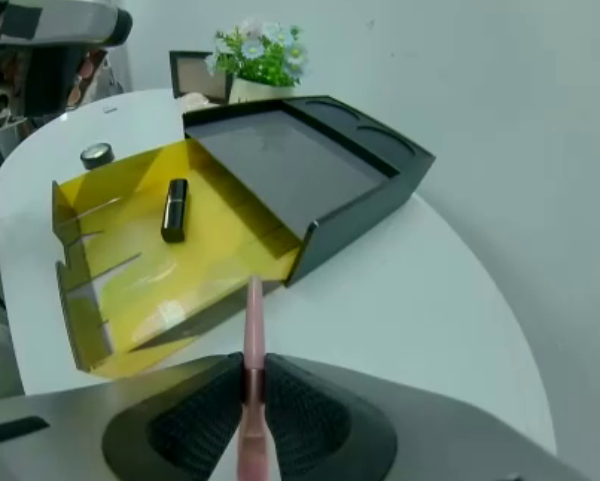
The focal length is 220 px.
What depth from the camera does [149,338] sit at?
3.88 inches

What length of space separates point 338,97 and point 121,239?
448mm

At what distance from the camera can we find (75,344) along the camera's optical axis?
0.246 feet

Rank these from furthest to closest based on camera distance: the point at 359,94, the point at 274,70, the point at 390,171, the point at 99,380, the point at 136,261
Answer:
the point at 359,94
the point at 274,70
the point at 390,171
the point at 136,261
the point at 99,380

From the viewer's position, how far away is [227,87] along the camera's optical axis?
0.410m

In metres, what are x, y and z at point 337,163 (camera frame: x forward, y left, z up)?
(0.235, -0.041, 0.082)

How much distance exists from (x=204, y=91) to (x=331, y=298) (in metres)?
0.501

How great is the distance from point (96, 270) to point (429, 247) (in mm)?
381

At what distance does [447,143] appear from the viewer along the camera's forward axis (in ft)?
1.034

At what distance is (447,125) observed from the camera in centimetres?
30.4

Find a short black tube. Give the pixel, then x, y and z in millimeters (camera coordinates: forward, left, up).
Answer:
(173, 209), at (186, 116, 30)

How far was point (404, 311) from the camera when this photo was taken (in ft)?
0.708

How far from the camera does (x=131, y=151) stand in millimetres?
271

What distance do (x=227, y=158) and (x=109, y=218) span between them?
144 millimetres

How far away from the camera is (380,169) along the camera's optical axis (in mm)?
242

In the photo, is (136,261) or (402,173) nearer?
(136,261)

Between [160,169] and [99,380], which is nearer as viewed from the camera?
[99,380]

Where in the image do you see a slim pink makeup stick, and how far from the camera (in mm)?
(252, 332), 118 mm

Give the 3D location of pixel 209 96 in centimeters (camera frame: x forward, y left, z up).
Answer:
(42.7, 19.1, 32.8)
